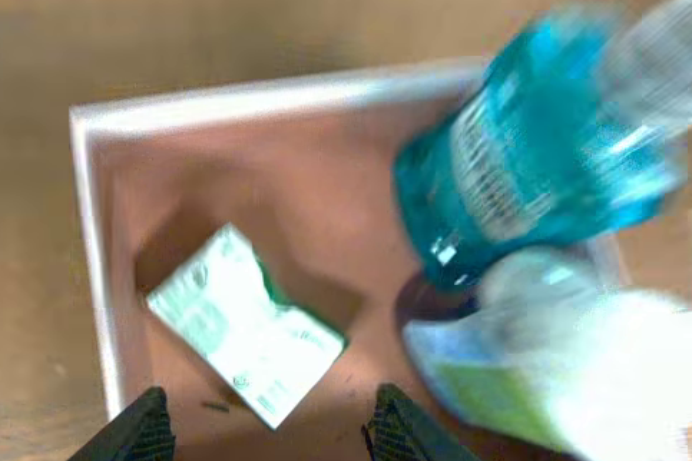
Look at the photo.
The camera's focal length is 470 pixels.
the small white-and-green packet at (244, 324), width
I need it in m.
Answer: about 0.047 m
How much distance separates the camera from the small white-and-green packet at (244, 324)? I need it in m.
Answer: about 0.219 m
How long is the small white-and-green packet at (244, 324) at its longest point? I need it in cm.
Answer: about 8.4 cm
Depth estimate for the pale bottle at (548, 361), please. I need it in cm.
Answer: about 15.1 cm
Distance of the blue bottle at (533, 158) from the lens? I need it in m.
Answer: about 0.161 m
